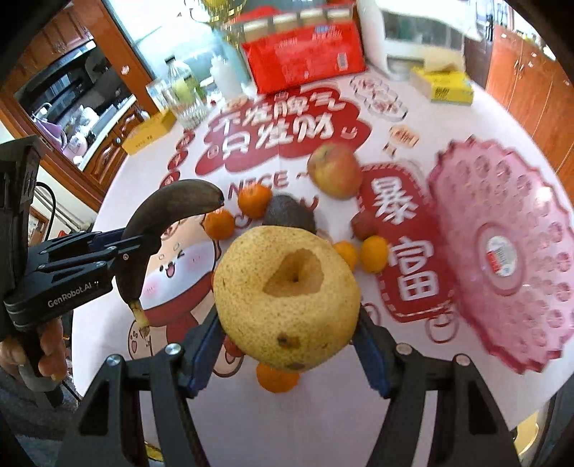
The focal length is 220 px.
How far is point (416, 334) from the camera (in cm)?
17.9
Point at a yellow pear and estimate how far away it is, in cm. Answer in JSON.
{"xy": [287, 295], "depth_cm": 8.6}
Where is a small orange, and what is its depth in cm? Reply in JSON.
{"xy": [254, 198], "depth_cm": 25.6}
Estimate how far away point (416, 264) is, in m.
0.21
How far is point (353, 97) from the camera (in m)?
0.36
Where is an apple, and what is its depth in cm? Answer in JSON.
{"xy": [333, 169], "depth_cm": 22.6}
